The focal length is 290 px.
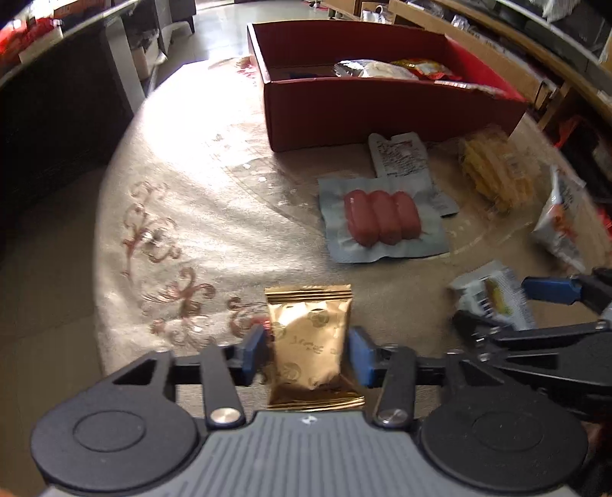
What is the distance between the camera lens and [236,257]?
17.8cm

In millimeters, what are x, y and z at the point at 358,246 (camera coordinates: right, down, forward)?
(32, -12, 182)

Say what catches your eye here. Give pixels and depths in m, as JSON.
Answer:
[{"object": "red box", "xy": [382, 103], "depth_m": 0.193}, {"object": "gold snack packet", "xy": [308, 344], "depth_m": 0.141}]

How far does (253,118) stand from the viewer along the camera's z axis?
24.2 centimetres

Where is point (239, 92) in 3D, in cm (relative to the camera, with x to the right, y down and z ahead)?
(-7.7, -19.0, 26.5)

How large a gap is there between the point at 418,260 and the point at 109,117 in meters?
0.50

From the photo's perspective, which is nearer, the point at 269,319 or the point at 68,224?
the point at 269,319

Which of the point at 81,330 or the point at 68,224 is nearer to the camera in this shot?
the point at 81,330

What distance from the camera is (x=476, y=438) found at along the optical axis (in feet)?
0.15

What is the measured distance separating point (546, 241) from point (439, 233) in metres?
0.12

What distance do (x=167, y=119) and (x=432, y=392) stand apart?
1.093 feet

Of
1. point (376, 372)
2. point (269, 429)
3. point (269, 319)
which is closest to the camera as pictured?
point (269, 429)

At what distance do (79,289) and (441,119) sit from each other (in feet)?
2.06

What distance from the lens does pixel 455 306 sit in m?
0.17

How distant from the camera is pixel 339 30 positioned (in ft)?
0.85

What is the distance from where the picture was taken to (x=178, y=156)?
217mm

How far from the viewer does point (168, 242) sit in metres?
0.18

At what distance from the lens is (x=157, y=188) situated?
0.20 metres
